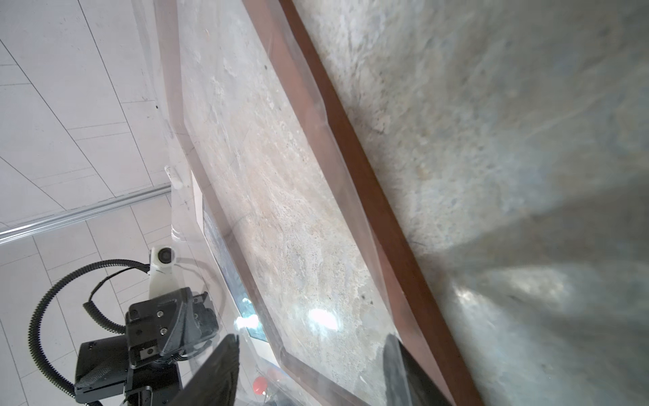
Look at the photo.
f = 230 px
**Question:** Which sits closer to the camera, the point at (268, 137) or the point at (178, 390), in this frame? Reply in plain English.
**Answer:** Looks like the point at (268, 137).

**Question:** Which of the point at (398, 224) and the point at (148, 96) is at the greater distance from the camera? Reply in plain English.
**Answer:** The point at (148, 96) sits farther back.

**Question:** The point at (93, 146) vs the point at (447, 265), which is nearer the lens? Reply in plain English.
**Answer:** That would be the point at (447, 265).

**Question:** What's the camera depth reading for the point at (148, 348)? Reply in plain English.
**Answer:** Depth: 11.3 inches.

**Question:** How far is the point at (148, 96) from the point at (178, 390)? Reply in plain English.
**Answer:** Close to 24.1 inches.

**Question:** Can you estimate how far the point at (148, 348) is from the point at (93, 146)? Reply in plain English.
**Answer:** roughly 23.8 inches

